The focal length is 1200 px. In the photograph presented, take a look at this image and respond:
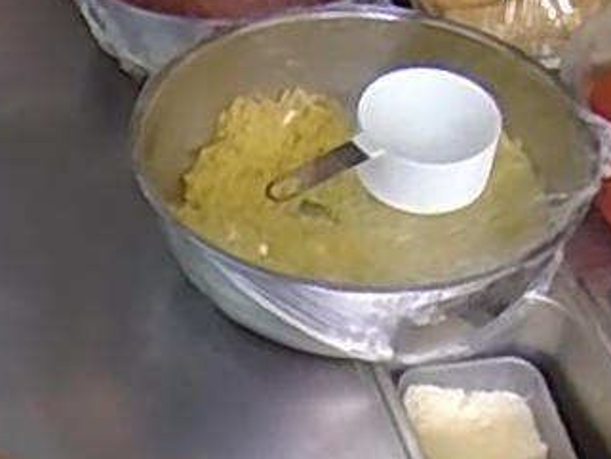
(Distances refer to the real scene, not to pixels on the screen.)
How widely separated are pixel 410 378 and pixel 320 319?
17.5 cm

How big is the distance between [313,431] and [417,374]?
0.101 meters

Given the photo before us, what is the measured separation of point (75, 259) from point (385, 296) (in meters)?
0.307

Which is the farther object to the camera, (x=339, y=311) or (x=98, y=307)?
(x=98, y=307)

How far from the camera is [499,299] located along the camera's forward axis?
829 mm

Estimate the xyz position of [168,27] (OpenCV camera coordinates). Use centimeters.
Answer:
(-10.7, -15.8, 92.7)

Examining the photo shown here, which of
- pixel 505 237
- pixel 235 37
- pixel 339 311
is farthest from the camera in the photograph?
pixel 235 37

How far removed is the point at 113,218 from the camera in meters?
0.892

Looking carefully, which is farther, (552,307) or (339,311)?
(552,307)

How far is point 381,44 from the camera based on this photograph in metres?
0.929

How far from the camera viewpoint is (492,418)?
877 mm

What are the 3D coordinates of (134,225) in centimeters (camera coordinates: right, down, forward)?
(-12.7, -0.3, 88.2)

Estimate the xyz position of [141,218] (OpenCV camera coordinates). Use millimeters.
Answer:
(-120, -8, 876)

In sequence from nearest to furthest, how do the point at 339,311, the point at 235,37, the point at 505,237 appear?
the point at 339,311
the point at 505,237
the point at 235,37

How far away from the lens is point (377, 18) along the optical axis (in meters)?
0.924

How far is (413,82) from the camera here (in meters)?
0.812

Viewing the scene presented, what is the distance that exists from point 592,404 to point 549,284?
0.302ft

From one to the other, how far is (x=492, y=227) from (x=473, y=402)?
15.0 cm

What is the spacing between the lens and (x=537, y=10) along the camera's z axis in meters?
1.038

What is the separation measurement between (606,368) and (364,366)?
163 mm

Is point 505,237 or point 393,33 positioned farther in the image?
point 393,33

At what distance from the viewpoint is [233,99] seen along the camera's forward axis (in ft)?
2.998

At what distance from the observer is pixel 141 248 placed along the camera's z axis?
2.898 ft
